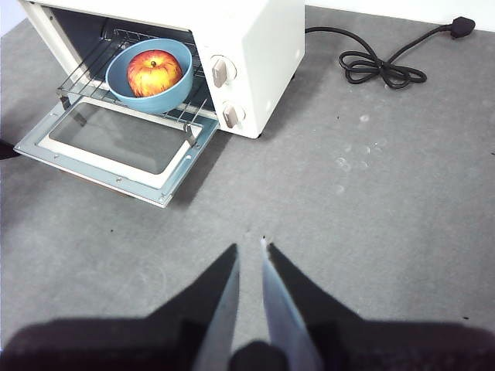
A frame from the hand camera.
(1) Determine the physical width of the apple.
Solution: around 68 mm
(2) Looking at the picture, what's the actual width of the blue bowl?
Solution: around 121 mm
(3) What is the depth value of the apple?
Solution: around 449 mm
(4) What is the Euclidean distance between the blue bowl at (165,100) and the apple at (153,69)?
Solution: around 41 mm
